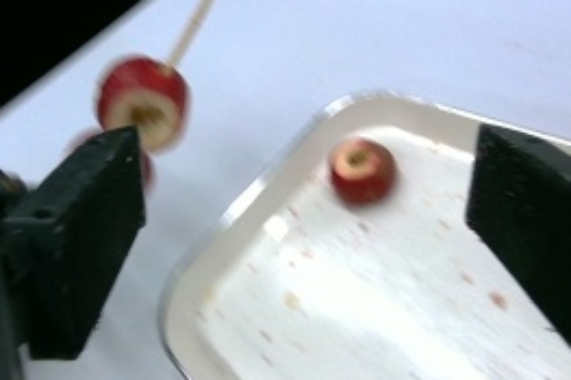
Question: Suppose a calibration error shifted a marker from the loose fruit at (363, 168) to the skewered fruit at (142, 98). In which direction is the shift, right or left?
Answer: left

Question: Should a person facing the camera turn left to look at the skewered fruit at (142, 98)?
Answer: no

